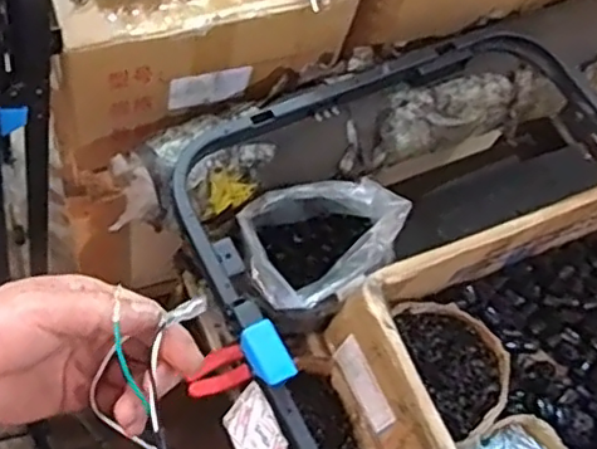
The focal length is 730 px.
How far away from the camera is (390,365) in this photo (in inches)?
29.84

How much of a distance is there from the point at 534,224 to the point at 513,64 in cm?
19.8

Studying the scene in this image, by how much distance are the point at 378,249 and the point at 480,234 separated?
0.107m

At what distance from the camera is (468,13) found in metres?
0.956

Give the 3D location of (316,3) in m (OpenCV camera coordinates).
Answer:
(0.016, -0.242, 0.809)

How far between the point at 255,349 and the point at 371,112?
1.113 feet

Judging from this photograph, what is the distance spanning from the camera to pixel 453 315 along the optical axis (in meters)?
0.892

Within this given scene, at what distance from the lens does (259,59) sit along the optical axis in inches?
34.20

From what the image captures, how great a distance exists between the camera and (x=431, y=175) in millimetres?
1148

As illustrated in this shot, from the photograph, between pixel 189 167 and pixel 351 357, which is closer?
pixel 189 167

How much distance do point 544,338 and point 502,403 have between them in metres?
0.153

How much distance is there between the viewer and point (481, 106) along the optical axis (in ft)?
2.945

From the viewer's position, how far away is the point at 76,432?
142.8 cm

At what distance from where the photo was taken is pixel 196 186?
79.4cm

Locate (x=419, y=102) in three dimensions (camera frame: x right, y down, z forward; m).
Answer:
(0.133, -0.141, 0.875)

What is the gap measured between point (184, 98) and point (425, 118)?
0.285 meters

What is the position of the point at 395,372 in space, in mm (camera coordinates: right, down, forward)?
(91, 146, 751)

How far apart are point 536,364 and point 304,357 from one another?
0.912 feet

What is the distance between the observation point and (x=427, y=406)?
73.0cm
